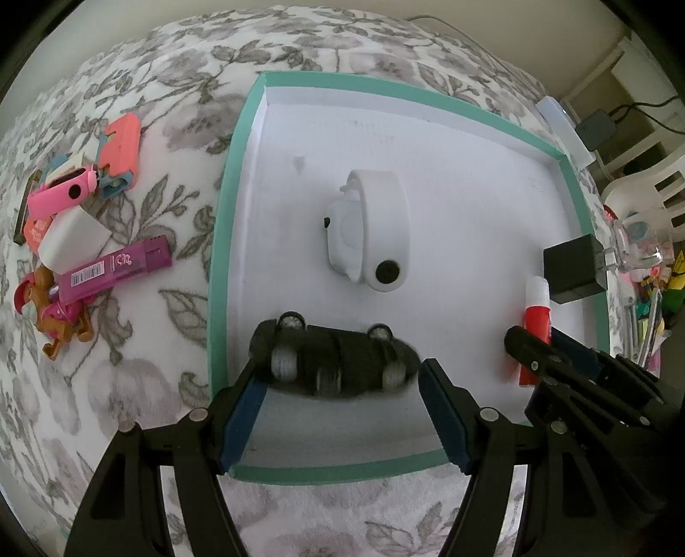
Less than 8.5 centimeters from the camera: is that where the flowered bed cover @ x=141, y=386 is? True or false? False
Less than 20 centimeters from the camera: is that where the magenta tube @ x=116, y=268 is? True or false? True
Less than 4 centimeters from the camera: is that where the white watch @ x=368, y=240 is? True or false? False
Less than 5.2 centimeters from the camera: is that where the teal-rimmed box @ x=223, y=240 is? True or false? False
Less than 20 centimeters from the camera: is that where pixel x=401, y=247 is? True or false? True
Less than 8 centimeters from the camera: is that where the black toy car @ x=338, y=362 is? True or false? False
